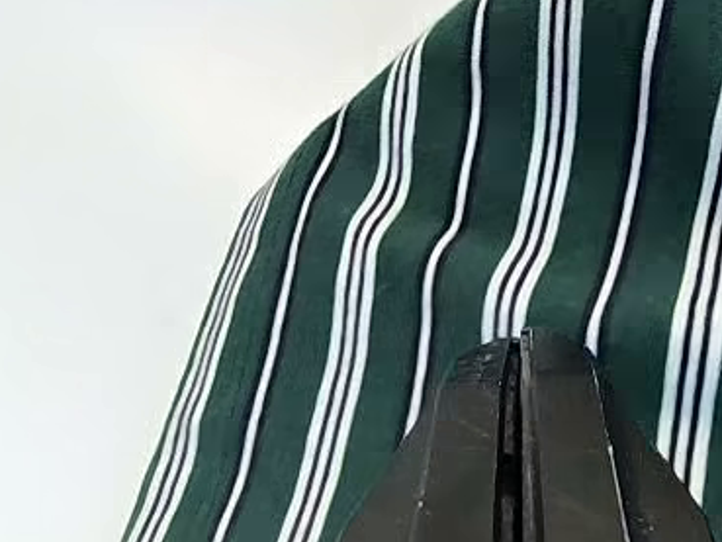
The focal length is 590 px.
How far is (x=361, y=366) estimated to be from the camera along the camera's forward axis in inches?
5.13

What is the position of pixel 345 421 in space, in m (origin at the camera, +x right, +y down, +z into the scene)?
(-0.003, 0.032, 0.126)

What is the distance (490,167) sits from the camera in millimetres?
134

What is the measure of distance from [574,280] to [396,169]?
0.053 meters

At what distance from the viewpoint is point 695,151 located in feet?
0.374

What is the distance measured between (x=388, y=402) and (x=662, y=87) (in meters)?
0.087

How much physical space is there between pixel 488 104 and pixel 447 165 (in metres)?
0.017

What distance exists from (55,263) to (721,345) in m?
0.232

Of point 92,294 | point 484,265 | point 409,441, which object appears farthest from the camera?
point 92,294

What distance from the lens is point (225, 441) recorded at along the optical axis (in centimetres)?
14.5

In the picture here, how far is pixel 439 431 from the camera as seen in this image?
6.7 cm

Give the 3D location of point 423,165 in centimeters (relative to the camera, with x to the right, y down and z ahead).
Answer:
(1.5, -2.5, 14.2)

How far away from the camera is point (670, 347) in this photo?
0.099 metres

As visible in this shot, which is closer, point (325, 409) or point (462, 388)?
point (462, 388)

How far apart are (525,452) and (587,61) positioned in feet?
0.318

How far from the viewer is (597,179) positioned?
121 mm

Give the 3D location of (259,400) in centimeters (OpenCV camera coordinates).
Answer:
(-2.4, 3.1, 14.5)

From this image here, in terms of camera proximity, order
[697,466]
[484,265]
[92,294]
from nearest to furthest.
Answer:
[697,466] < [484,265] < [92,294]

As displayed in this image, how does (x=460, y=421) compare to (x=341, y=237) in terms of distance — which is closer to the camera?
(x=460, y=421)

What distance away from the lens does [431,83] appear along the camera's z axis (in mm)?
144

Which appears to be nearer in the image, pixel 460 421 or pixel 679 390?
pixel 460 421

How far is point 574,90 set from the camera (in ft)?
0.415
